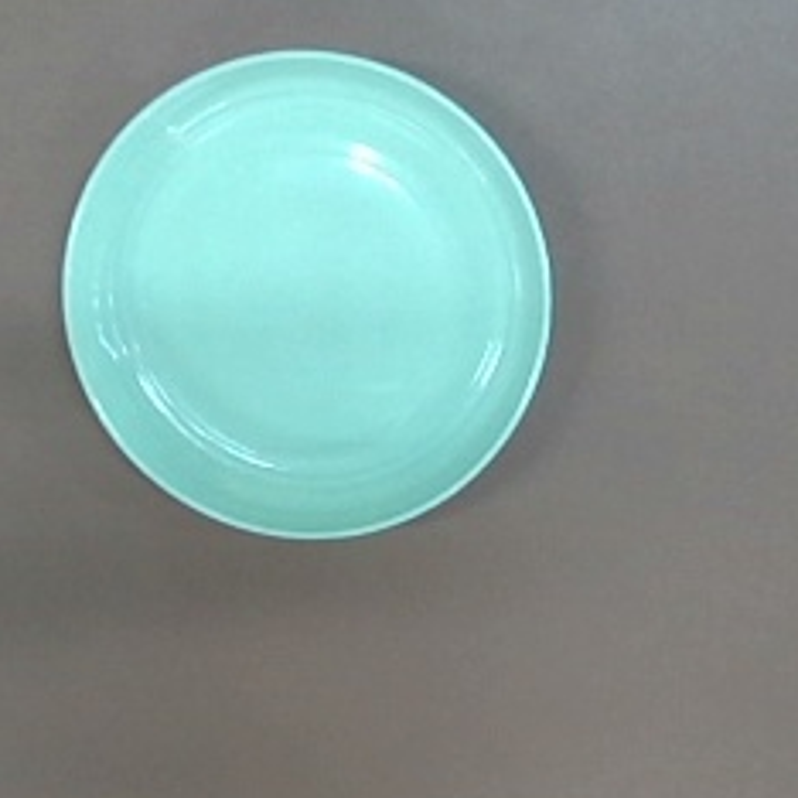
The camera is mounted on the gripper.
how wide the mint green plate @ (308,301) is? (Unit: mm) 197
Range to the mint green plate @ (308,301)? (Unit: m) 0.557
